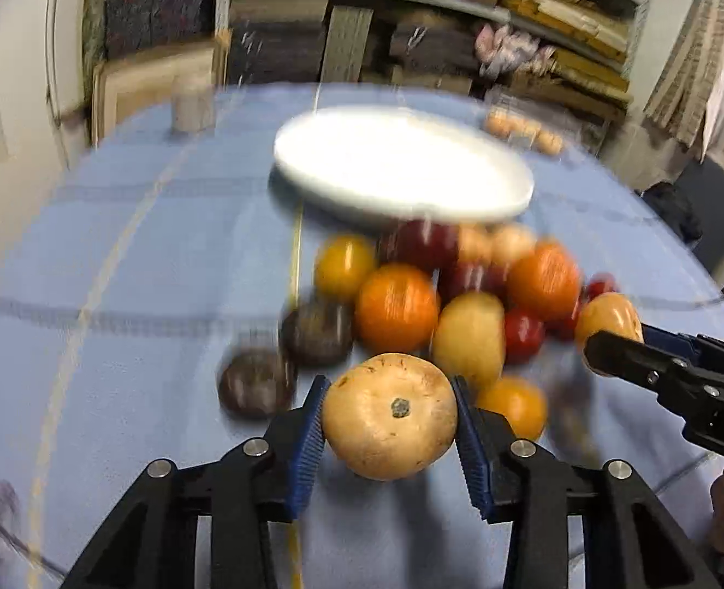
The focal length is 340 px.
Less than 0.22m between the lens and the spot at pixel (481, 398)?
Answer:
Yep
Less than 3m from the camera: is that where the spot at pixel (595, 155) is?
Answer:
Yep
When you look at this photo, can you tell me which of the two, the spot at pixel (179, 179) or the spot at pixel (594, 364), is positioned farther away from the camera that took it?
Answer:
The more distant is the spot at pixel (179, 179).
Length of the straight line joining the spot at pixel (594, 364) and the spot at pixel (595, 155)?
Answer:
Roughly 1.926m.
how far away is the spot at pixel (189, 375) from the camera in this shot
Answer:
It's 0.163m away.
